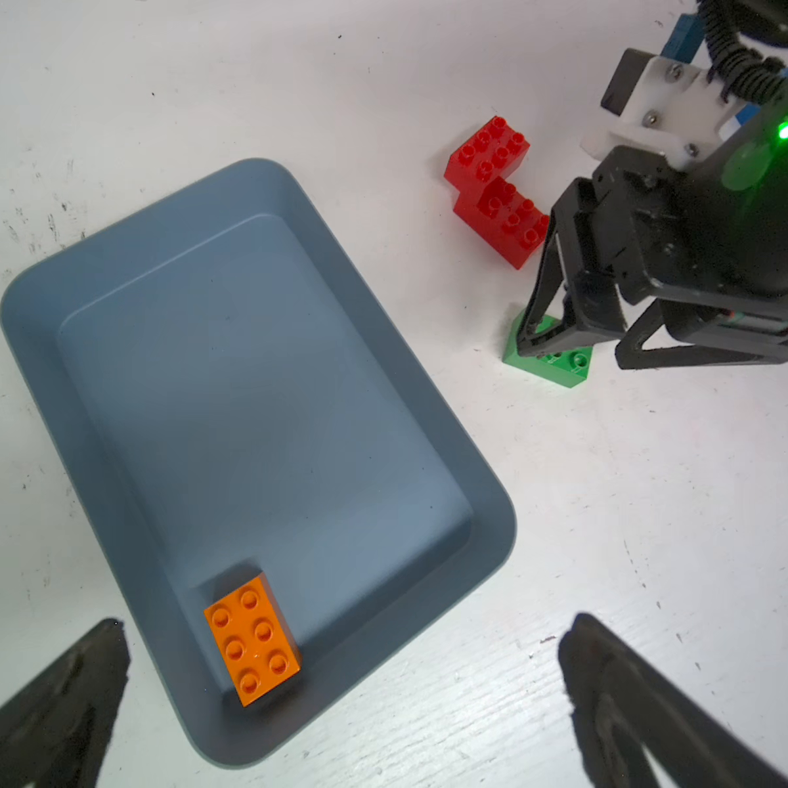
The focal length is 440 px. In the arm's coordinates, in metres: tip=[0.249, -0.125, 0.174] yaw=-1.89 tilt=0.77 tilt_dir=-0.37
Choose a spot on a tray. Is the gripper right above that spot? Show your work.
Tray: pixel (33, 328)
Where the gripper would land: (334, 574)
Gap right in the picture ≈ -0.180 m
Gap up in the picture ≈ 0.130 m
Picture right, in the arm's axes = (cos(yaw), sin(yaw)) = (cos(-1.89), sin(-1.89)) = (-0.314, -0.949)
Picture up, in the arm's axes = (-sin(yaw), cos(yaw)) = (0.949, -0.314)
Move = gap right · picture right + gap up · picture up = -0.180 · (-0.314, -0.949) + 0.130 · (0.949, -0.314) = (0.180, 0.130) m
Goal = tip + move = (0.249, -0.125) + (0.180, 0.130) = (0.429, 0.005) m
Length of the move = √(0.180² + 0.130²) = 0.222 m
Lined up (within 0.02 m)? 0.222 ≥ 0.02, so no
